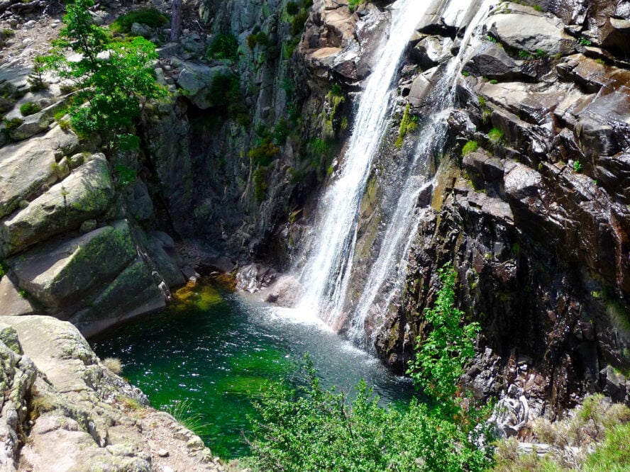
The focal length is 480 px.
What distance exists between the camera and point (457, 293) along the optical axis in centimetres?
1667

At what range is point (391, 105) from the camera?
2239 cm

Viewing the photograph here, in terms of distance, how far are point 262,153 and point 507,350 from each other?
66.2 ft

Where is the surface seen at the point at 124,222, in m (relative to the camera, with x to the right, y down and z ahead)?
(-9.79, -0.71, 24.64)

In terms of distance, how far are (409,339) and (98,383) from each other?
36.1 feet

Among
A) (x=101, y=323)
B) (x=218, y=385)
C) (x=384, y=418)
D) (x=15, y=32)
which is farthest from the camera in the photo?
(x=15, y=32)

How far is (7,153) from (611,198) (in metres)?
25.3

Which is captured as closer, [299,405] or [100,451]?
[100,451]

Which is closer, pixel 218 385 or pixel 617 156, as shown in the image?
pixel 617 156

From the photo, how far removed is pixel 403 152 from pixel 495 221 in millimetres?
6532

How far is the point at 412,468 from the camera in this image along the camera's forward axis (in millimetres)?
8562

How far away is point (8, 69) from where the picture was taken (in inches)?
1118

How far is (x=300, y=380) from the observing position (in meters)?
18.1

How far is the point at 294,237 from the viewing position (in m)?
27.6

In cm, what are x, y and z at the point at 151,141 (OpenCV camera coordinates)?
(-1036, -600, 3039)

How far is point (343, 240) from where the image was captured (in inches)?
939

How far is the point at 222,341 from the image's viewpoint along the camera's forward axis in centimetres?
2152

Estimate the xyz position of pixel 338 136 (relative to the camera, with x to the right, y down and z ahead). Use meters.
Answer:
(1.25, -5.41, 26.02)

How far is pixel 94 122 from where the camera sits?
24.9 m

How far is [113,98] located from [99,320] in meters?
11.9

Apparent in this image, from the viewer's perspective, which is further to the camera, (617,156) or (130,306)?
(130,306)

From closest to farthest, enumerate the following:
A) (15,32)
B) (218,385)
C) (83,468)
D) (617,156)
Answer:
(83,468)
(617,156)
(218,385)
(15,32)

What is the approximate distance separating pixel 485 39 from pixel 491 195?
5.84 meters
